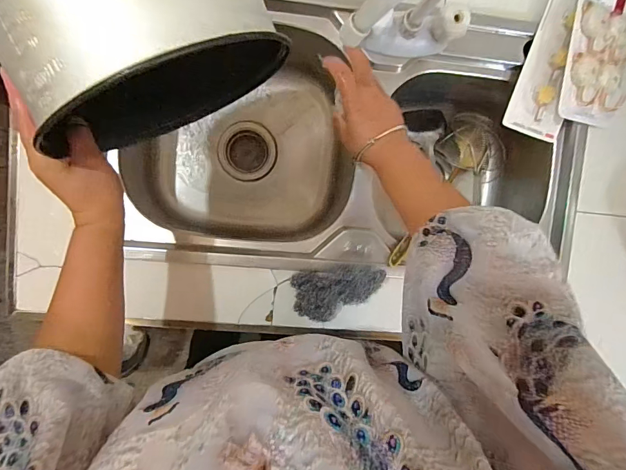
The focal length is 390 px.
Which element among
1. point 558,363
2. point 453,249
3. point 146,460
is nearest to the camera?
point 146,460

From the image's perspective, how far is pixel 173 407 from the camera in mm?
280

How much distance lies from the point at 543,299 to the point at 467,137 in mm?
446

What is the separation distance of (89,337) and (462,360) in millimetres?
320

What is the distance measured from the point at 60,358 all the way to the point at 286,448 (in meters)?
0.216

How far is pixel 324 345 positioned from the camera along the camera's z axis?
1.118 ft

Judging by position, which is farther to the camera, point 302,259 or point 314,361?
point 302,259

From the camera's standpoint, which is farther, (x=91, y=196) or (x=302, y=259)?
(x=302, y=259)

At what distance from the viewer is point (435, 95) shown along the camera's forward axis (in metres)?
0.743

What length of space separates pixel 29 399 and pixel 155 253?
28.0 centimetres

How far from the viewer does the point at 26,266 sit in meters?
0.541

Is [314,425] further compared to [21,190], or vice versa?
[21,190]

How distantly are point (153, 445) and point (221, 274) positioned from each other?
34.2 centimetres

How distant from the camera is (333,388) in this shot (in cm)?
28.2

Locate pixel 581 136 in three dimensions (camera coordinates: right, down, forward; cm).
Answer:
(41.4, -15.1, 62.5)

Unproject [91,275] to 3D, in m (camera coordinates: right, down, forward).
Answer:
(-0.209, 0.038, 0.356)

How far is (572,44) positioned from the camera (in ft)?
1.926

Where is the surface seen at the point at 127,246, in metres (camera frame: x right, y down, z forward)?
(-0.260, 0.016, 0.532)

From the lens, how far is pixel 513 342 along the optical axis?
29.9 cm

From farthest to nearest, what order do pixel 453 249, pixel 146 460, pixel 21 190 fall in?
pixel 21 190 → pixel 453 249 → pixel 146 460

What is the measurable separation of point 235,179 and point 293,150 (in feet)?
0.406

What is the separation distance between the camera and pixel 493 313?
13.13 inches

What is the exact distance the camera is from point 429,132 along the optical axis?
0.698 meters
